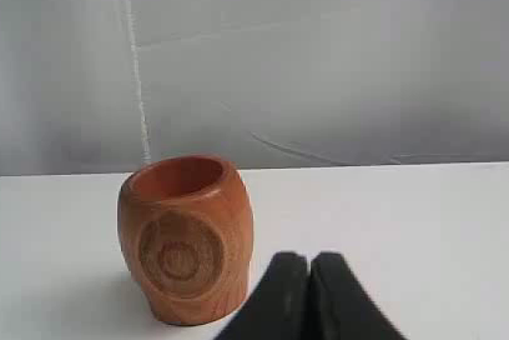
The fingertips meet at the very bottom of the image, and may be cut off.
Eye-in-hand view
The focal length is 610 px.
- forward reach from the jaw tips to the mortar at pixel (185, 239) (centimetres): 30.1
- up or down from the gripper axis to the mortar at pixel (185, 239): down
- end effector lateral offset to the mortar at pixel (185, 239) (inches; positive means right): -3.2
